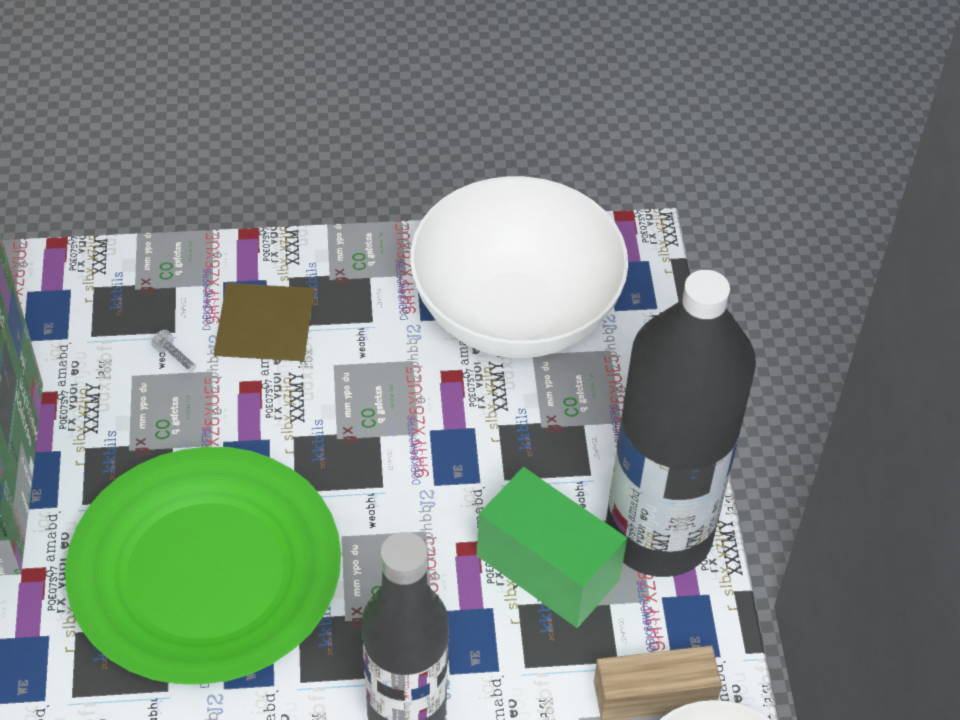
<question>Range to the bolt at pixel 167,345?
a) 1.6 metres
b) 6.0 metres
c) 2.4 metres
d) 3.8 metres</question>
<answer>a)</answer>
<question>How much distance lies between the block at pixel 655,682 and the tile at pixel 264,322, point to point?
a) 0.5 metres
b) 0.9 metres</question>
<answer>a)</answer>
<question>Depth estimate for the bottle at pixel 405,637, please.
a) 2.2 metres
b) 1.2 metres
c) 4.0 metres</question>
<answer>b)</answer>
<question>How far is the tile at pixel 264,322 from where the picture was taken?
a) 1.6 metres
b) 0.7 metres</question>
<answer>a)</answer>
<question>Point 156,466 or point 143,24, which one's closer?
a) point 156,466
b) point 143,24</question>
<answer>a)</answer>
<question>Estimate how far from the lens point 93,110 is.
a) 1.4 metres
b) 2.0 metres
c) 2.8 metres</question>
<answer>c)</answer>
